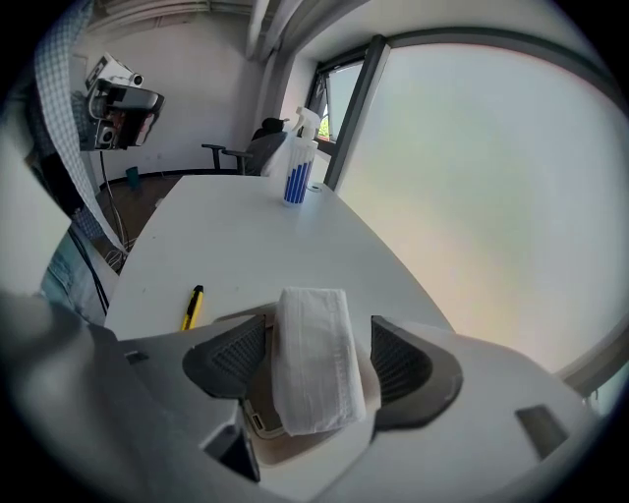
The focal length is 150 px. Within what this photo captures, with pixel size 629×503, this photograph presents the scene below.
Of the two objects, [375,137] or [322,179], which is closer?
[375,137]

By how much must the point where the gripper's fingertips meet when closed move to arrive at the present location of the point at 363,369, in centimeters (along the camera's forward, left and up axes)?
(5.9, -7.1, -11.3)

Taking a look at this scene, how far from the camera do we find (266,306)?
0.198m

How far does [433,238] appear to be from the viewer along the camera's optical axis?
21.71 inches

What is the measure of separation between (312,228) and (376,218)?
0.601m

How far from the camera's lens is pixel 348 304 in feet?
0.778

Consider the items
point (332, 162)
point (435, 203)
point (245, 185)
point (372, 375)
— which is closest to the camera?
point (372, 375)

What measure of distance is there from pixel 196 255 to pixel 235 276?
3.43 inches

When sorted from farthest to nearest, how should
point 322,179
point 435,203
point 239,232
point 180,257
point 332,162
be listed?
1. point 322,179
2. point 332,162
3. point 435,203
4. point 239,232
5. point 180,257

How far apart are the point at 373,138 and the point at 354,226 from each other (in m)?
0.716

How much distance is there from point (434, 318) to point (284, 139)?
154.8 cm

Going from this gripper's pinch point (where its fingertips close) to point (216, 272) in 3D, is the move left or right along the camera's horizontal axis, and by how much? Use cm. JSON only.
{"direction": "left", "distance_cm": 15.2}

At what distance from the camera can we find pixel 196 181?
40.0cm

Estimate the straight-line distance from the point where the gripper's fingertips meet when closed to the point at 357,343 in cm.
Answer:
13.7

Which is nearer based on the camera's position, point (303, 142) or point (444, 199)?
point (303, 142)

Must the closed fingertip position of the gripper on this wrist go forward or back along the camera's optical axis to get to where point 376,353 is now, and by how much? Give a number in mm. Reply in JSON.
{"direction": "back", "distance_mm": 28}

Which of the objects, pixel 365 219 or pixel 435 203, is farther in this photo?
pixel 365 219

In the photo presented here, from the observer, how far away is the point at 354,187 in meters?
0.961

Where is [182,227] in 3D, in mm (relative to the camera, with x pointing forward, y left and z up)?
(251, 284, 45)

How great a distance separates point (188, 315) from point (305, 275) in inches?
7.28

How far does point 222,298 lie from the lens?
0.606 feet

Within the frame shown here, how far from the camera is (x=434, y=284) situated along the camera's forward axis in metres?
0.557

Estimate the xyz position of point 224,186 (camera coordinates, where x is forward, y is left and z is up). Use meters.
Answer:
(0.415, 0.296, 0.202)

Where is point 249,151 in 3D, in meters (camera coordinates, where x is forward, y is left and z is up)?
(1.255, 0.669, 0.965)

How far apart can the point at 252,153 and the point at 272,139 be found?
0.249 metres

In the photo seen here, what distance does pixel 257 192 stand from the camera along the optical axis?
0.436 meters

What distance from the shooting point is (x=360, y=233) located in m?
0.411
